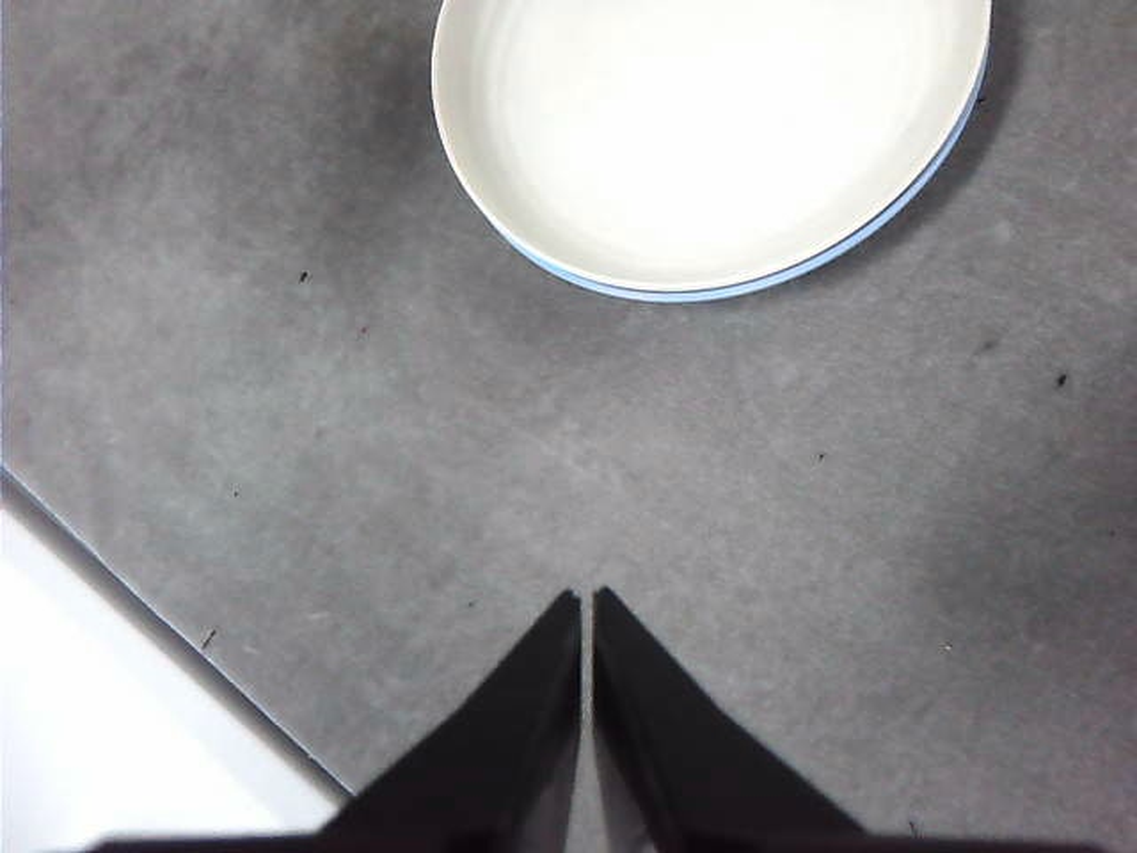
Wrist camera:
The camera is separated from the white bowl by 314mm.
